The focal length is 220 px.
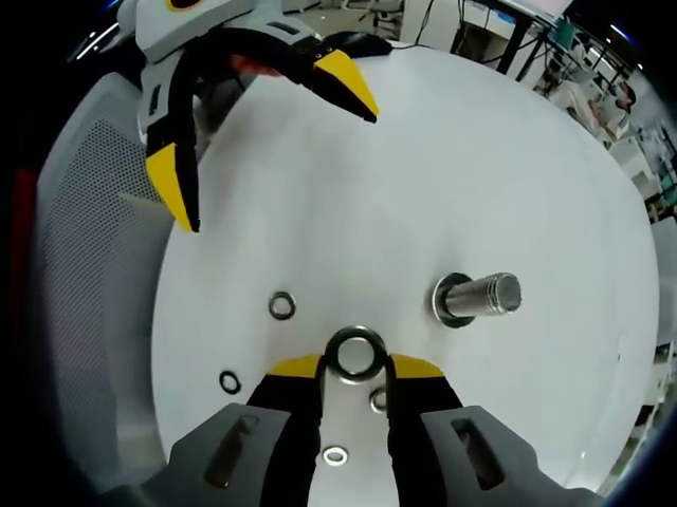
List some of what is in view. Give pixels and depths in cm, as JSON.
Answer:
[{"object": "large washer", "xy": [354, 354], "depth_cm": 13.0}, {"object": "large bolt", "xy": [475, 297], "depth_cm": 9.0}]

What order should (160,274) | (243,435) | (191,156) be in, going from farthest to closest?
(160,274)
(191,156)
(243,435)

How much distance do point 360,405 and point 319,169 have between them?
0.174m

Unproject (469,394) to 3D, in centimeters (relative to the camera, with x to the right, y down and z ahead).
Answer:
(8.9, 9.8, 12.3)

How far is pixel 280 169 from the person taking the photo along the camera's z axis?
0.549ft

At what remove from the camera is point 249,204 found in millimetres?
161

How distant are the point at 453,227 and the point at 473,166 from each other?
7.1 centimetres

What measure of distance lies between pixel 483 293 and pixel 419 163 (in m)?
0.125

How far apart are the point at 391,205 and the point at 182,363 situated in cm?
20.8

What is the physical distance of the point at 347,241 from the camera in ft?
0.496

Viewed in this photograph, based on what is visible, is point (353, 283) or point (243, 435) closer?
point (243, 435)

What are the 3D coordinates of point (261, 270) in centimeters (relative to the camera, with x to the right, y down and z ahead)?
(-5.8, 0.8, 14.8)

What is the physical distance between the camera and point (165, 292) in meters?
0.145

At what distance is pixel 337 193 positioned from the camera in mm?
160

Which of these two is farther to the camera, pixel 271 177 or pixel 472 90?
pixel 472 90

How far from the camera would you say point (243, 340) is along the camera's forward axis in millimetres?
136

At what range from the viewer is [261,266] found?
14.8 cm

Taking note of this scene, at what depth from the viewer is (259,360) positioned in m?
0.133
